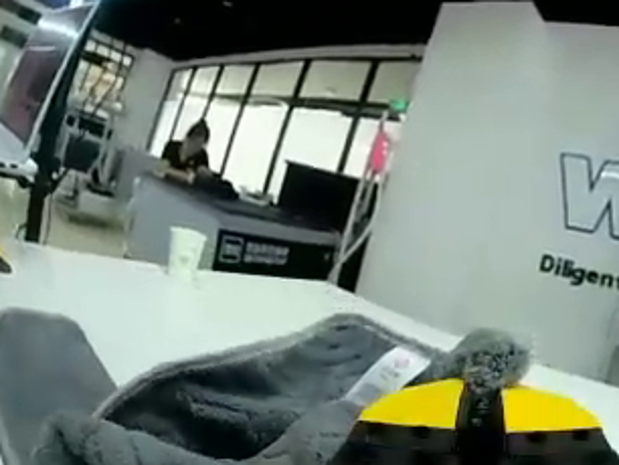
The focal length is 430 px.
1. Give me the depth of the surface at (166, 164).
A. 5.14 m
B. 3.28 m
B
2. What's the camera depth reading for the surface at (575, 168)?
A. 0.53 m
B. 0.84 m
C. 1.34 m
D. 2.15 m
D
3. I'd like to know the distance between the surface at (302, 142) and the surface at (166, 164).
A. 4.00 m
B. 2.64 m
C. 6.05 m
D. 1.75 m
D
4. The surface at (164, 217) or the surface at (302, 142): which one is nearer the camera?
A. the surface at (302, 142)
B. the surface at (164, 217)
B
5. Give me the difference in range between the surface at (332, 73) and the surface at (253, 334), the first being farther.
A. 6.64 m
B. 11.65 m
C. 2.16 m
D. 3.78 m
D
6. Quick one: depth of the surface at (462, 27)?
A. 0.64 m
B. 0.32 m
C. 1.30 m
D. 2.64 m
D
